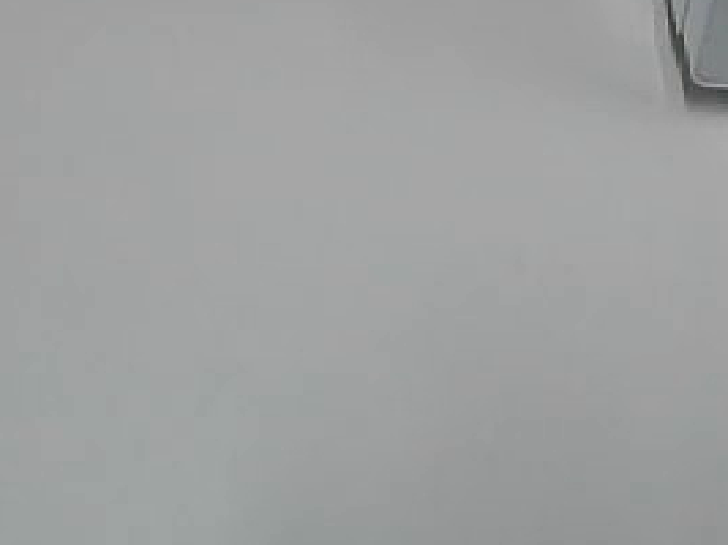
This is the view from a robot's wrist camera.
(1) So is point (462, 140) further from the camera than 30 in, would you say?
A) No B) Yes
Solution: A
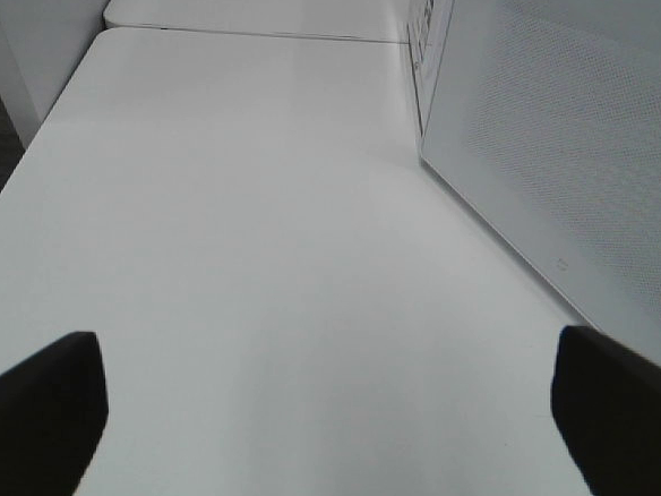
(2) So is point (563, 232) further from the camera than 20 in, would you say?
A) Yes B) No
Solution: B
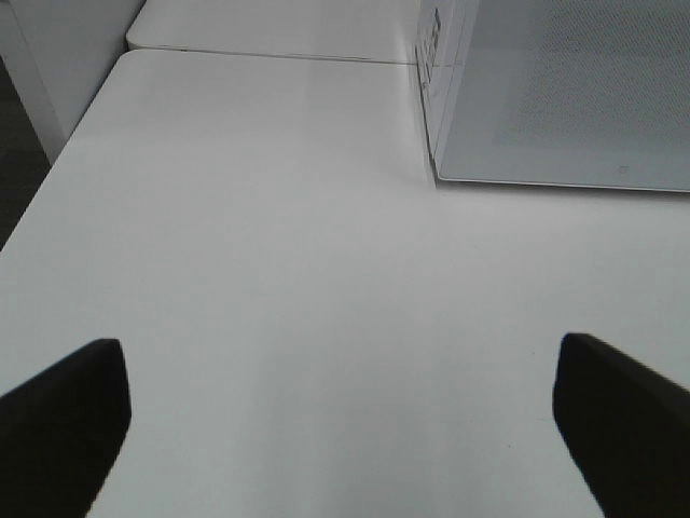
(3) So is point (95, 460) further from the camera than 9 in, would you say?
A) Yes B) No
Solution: B
